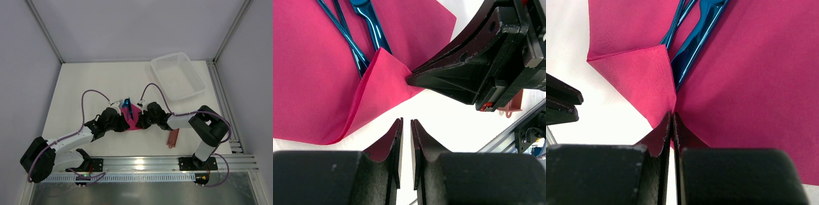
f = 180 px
**Question:** The utensils at (699, 37): left or right of the hand?
**Answer:** right

**Question:** Does the napkin at (755, 100) lie closer than 3 cm to the tips of the claw? Reply YES or NO.
**Answer:** NO

**Question:** Give the along-axis distance from the fingertip plane to the utensils at (699, 37). Measure in cm. Digits only.
**Answer:** 3.3

